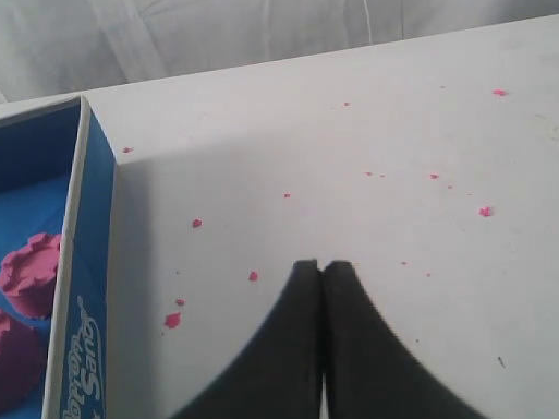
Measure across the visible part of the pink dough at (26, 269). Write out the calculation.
Actual size ≈ 6.4 cm
Edges: (21, 313), (31, 237)
Apparent size = sqrt((31 - 21)^2 + (313 - 237)^2) = 77 px
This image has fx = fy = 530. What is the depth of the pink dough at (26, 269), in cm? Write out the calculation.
Depth = focal length * actual size / apparent size = 530 * 6.4 / 77 = 44.1 cm
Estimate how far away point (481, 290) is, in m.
0.396
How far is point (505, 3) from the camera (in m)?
0.745
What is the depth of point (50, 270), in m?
0.435
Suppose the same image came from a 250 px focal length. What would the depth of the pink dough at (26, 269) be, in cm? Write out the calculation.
Depth = focal length * actual size / apparent size = 250 * 6.4 / 77 = 20.8 cm
